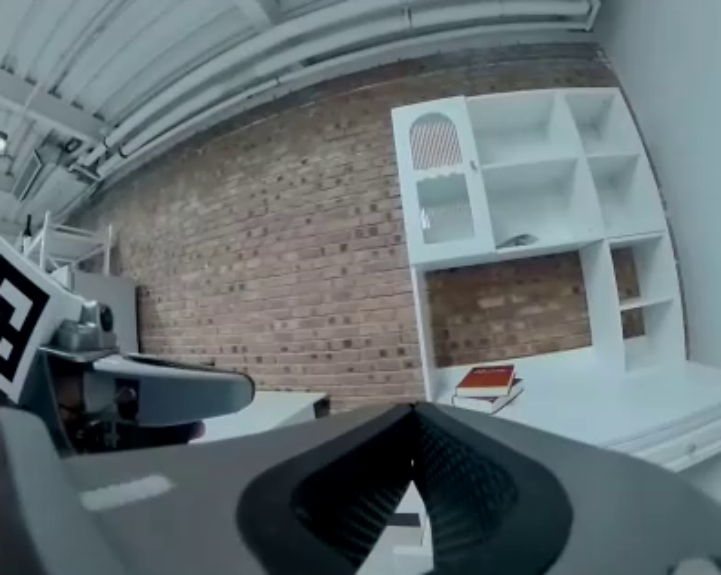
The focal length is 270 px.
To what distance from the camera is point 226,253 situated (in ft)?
5.312

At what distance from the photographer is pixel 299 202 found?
1.453 metres

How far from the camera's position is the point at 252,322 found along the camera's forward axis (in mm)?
1527

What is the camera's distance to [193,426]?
173 millimetres

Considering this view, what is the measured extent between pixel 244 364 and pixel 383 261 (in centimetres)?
98.4

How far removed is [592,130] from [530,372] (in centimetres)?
116.5

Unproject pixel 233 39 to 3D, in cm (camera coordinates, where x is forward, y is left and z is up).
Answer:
(135.0, 89.2, 154.5)

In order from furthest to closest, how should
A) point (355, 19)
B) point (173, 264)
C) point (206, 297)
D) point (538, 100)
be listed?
point (173, 264) > point (206, 297) > point (355, 19) > point (538, 100)

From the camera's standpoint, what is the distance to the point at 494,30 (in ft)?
3.197

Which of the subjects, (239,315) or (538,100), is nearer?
(538,100)

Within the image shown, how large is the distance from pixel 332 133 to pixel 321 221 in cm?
50.9

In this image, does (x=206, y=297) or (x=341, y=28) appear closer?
(x=341, y=28)

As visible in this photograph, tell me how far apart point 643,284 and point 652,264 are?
11.4 cm

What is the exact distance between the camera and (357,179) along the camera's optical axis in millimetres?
1341

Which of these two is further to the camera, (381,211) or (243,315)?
(243,315)

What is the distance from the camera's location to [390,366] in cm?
124.5

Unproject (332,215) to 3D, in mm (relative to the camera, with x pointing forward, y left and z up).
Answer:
(1380, 149, 362)

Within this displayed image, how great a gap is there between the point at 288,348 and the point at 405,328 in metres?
0.624

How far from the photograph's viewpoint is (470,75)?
1153 mm

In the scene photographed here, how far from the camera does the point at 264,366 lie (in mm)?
1487

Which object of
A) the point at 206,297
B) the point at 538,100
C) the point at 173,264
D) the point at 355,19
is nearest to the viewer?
the point at 538,100

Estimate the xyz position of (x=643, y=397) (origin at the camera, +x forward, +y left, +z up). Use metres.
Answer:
(0.494, -0.764, -0.333)

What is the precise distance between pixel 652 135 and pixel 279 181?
1987mm
